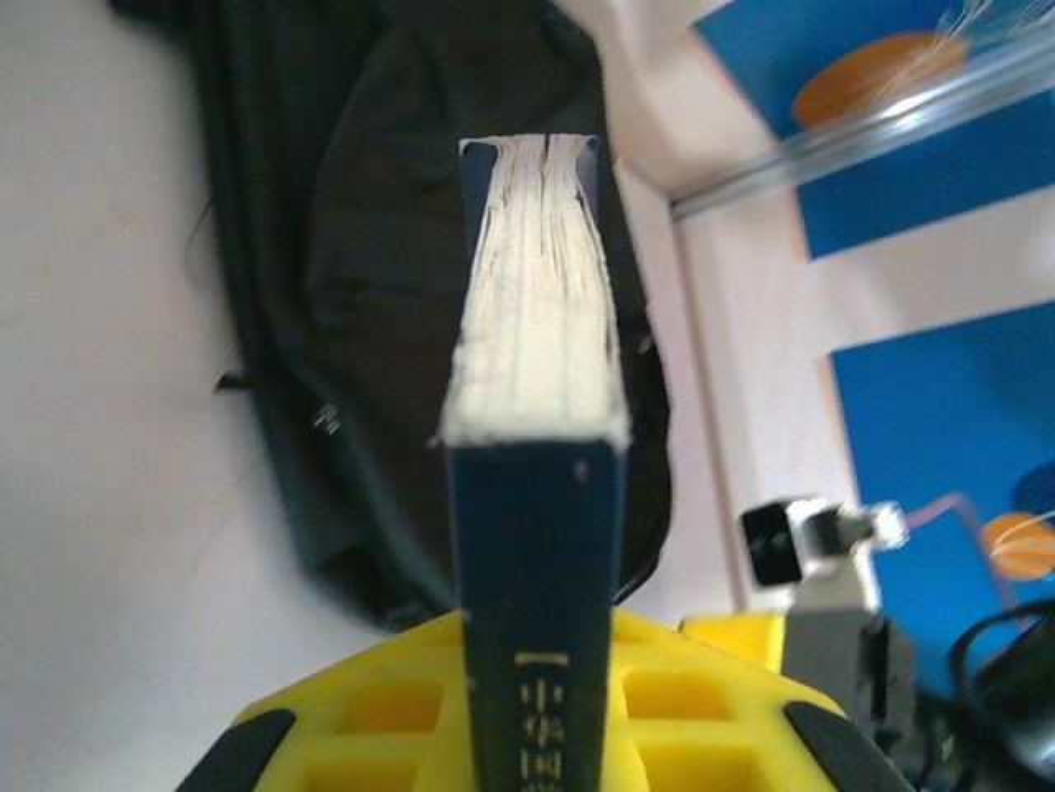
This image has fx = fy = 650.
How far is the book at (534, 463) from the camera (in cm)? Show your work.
True size ≈ 1.1 cm
Edge pixels: (449, 463), (623, 463)
Size in pixels = 623 - 449 = 174 px
Distance from the camera = focal length × true size / size in pixels = 650 × 1.1 / 174 = 4.1 cm
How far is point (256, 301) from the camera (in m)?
0.28
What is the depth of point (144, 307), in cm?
26.7
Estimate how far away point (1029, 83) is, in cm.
64.2
